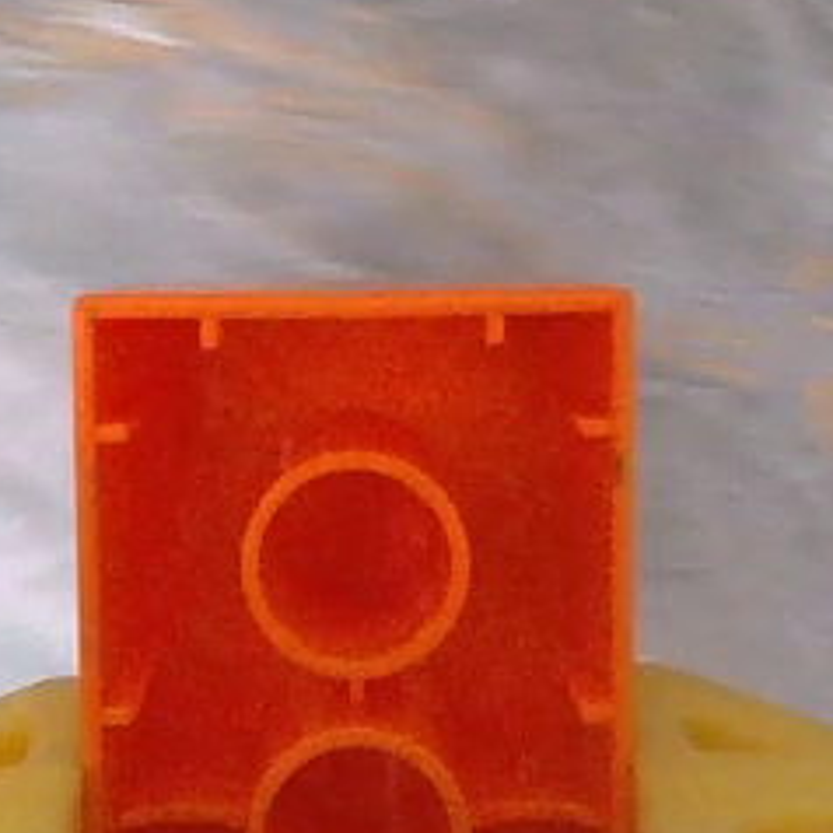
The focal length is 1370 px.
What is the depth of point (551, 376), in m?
0.085
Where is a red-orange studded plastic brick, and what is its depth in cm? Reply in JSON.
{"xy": [355, 505], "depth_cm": 8.6}
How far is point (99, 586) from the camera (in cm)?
7.7
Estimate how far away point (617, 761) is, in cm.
7.6
